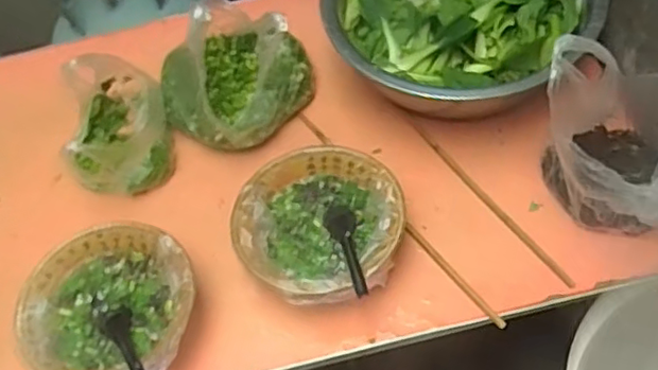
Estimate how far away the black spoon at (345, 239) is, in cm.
72.5
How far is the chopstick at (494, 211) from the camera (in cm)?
80.4
